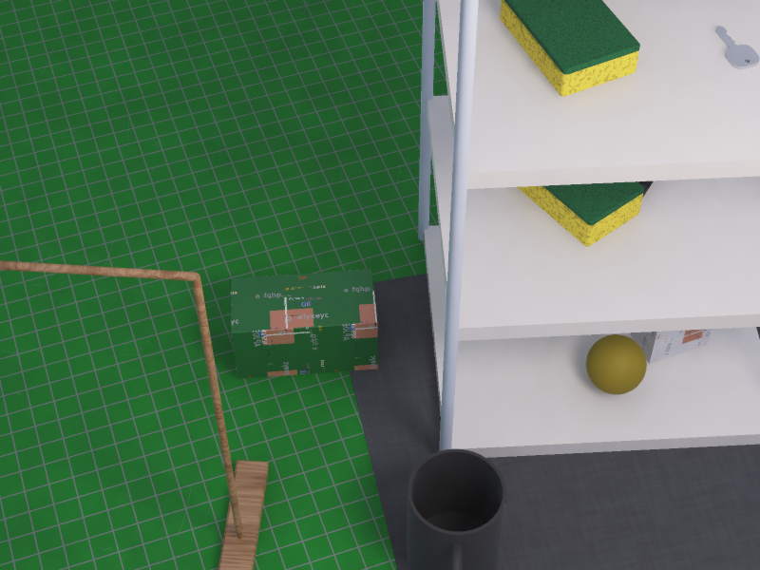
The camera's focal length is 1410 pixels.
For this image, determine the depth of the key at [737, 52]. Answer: 1.09 meters, roughly.
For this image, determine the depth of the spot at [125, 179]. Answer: 1.56 meters, roughly.
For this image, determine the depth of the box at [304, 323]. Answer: 1.33 meters, roughly.
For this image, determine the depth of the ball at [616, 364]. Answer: 1.31 meters, roughly.
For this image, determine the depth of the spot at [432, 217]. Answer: 1.52 meters, roughly.
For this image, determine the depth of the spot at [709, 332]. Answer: 1.37 meters, roughly.
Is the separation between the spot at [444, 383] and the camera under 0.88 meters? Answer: No.
